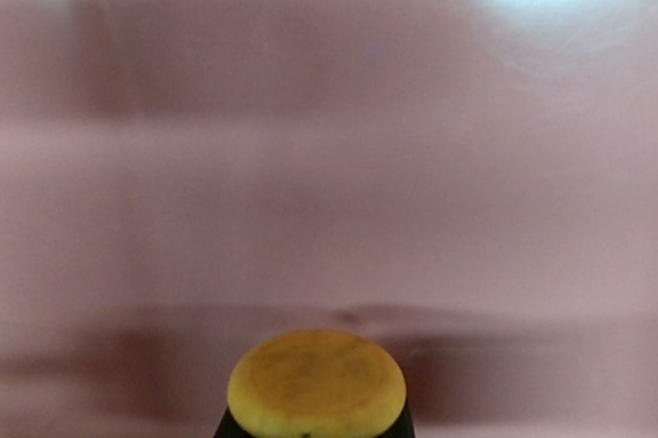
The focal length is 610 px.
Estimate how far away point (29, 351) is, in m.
0.181
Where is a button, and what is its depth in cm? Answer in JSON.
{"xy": [318, 389], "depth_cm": 13.4}
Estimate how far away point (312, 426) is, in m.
0.124
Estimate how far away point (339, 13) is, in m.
0.142
